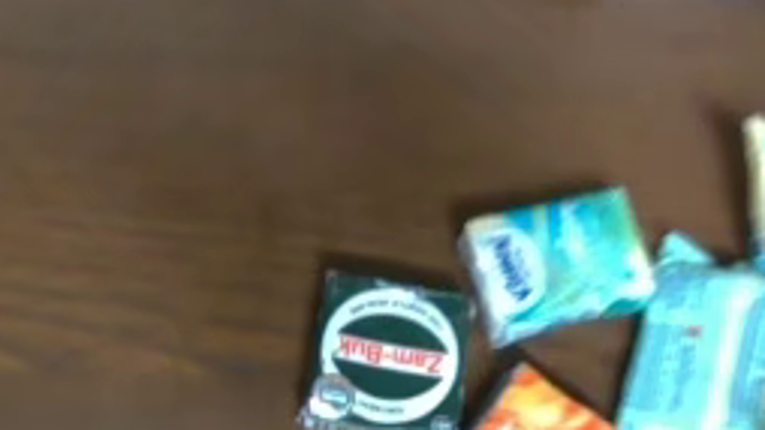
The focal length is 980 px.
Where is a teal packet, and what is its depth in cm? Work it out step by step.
Pixel: (555, 257)
Endpoints: (476, 285), (642, 244)
Size in the image = sqrt((642 - 476)^2 + (285 - 244)^2) = 171 px
Actual size: about 7.3 cm
Distance = focal length * actual size / size in the image = 980 * 7.3 / 171 = 41.8 cm
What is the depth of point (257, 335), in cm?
41.6
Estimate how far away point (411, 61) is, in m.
0.458
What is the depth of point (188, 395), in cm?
40.6
